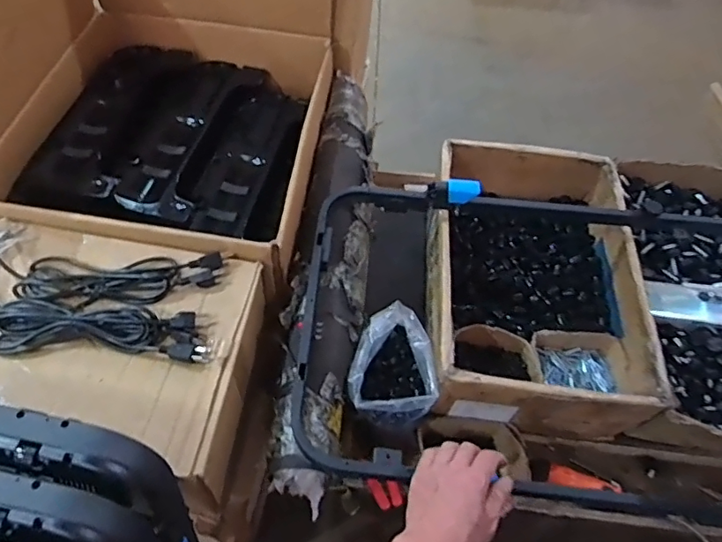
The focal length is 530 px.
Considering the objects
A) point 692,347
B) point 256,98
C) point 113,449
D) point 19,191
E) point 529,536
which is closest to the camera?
point 113,449

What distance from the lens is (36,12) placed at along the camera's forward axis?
3.059 ft

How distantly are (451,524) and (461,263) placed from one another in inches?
22.91

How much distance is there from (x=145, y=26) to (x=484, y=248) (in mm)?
879

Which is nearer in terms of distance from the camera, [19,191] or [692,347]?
[19,191]

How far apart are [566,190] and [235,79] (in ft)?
2.51

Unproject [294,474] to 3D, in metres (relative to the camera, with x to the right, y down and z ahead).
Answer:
(-0.093, 0.281, 0.732)

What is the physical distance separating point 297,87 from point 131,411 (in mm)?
822

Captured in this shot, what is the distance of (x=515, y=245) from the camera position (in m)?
1.16

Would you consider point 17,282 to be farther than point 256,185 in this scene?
No

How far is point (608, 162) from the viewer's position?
109.5cm

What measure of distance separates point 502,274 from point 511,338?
0.576 feet

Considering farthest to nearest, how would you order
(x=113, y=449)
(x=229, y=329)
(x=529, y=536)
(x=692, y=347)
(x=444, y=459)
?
(x=529, y=536)
(x=692, y=347)
(x=229, y=329)
(x=444, y=459)
(x=113, y=449)

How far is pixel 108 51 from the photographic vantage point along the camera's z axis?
1123 mm

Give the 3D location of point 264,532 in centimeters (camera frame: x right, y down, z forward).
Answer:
(-25.8, 69.4, 139.9)

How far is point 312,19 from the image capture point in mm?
1095

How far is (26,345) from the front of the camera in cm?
74.4

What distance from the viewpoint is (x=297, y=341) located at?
31.98 inches

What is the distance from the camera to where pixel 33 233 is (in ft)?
2.69

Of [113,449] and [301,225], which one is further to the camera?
[301,225]

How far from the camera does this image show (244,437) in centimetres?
89.6

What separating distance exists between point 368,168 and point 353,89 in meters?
0.22

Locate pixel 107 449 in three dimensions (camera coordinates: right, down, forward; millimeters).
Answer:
(-265, 186, 536)
